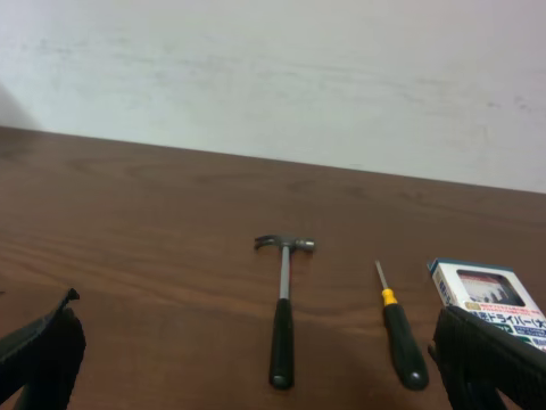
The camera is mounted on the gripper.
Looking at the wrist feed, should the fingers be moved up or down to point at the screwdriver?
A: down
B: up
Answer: A
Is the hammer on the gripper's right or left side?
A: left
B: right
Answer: B
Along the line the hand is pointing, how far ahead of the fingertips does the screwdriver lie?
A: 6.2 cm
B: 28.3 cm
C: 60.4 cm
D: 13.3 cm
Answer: D
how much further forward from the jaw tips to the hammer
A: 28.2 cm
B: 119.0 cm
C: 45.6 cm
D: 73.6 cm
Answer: A
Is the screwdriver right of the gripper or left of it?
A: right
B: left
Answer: A
